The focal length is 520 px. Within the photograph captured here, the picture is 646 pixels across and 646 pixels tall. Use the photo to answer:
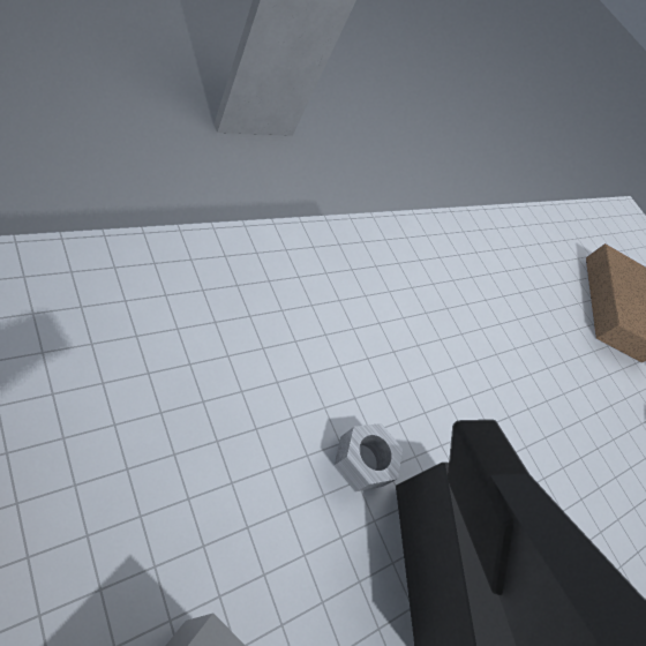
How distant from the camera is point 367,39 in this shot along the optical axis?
2.225 meters

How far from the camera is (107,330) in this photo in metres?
0.276

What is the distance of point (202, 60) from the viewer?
5.501 feet

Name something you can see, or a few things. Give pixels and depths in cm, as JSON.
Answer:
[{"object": "nut", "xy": [381, 451], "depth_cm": 29.9}, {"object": "box", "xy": [618, 300], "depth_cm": 46.0}, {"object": "block", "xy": [445, 569], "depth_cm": 24.7}]

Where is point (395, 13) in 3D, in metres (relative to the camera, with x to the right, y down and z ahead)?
(0.346, -1.486, 2.481)

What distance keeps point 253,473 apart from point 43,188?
3.838 feet

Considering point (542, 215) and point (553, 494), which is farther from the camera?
point (542, 215)

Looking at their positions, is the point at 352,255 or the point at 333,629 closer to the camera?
the point at 333,629

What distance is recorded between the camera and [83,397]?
25.3 cm

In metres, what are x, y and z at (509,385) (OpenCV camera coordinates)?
(0.138, 0.047, 0.383)

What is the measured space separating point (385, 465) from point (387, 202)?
1.501 meters

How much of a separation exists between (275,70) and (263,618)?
144.3 centimetres

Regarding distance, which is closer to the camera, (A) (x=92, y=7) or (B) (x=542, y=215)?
(B) (x=542, y=215)

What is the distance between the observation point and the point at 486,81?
252.2 cm

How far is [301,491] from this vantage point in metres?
0.275

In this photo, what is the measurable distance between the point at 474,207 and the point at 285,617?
1.254 feet

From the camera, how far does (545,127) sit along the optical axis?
2535 millimetres

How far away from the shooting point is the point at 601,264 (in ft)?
1.625
